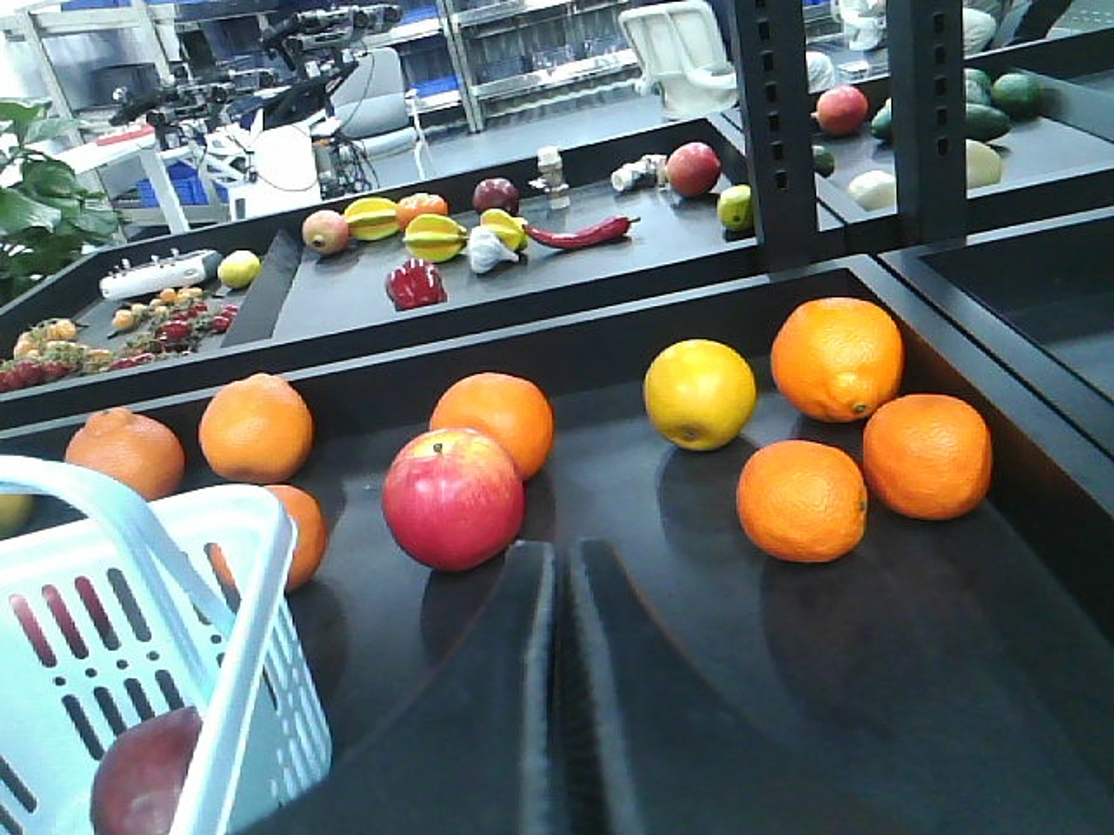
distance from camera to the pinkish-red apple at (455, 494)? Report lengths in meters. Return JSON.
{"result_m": 0.564}
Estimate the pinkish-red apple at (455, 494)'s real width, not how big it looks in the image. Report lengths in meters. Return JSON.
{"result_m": 0.091}
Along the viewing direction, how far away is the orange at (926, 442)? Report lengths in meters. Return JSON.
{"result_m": 0.510}
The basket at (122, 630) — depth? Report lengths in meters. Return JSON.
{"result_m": 0.457}
